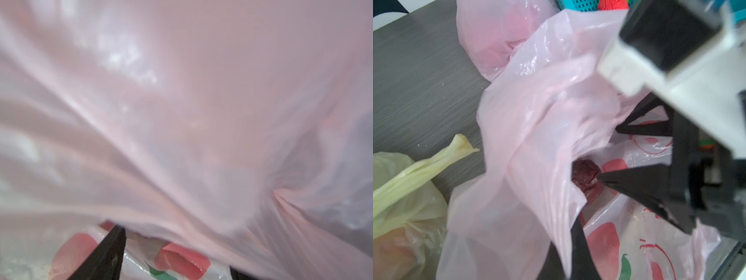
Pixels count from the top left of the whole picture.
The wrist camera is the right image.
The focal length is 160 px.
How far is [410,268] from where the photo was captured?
18.8 cm

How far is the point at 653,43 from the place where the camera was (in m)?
0.07

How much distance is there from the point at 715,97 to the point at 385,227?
0.30 metres

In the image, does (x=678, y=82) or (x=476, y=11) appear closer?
(x=678, y=82)

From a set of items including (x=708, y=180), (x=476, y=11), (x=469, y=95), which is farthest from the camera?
(x=469, y=95)

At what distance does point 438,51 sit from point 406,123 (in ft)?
0.49

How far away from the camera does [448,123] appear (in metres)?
0.28

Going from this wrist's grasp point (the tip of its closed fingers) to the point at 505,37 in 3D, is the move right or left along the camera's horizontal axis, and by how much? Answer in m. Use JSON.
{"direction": "left", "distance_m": 0.080}

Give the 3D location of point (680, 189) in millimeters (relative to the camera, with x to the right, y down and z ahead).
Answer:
(64, 24, 81)

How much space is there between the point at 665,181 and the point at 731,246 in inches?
9.77

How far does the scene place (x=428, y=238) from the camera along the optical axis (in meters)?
0.20

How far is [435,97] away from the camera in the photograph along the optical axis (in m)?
0.29

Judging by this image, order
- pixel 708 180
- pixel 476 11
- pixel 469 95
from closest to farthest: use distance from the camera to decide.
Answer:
1. pixel 708 180
2. pixel 476 11
3. pixel 469 95

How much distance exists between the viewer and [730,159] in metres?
0.08

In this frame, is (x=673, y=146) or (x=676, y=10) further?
(x=673, y=146)

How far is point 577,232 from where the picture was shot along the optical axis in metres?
0.08

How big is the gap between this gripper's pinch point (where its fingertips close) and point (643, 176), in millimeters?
58

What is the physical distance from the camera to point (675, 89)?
7.3 centimetres

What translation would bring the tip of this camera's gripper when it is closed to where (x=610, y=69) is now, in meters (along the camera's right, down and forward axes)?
(0.023, -0.082, -0.017)

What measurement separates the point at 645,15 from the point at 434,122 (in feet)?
1.09

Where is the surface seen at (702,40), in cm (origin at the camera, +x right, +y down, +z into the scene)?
(5.6, -3.6, 5.8)

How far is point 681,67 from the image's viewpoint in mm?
66

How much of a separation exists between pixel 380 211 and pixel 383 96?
0.25 metres

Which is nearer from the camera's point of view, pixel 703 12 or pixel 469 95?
pixel 703 12

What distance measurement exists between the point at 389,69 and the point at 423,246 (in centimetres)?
32.4

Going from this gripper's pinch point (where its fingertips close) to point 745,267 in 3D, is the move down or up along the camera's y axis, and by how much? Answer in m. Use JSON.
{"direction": "down", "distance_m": 0.113}

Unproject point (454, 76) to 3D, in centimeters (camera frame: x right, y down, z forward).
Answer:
(-20.0, -11.5, 30.4)
